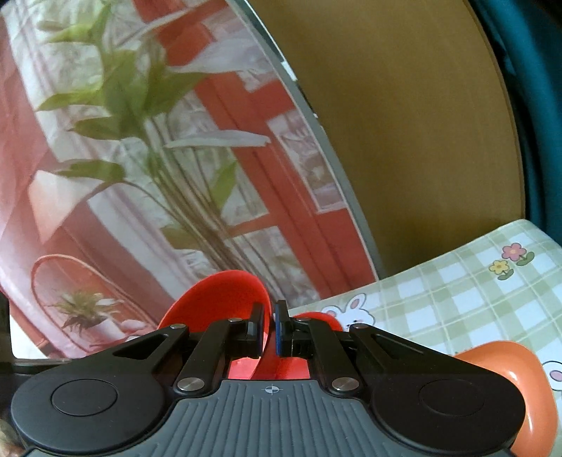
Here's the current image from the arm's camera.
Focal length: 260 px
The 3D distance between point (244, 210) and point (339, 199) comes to 14.1 cm.
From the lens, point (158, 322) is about 60.9 cm away.
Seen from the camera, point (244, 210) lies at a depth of 39.6 cm.
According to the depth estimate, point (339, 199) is 36.2 cm from the camera.
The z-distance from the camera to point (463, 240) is 37.8 cm.
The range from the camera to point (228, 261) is 45.7 cm.
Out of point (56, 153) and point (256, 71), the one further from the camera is point (56, 153).
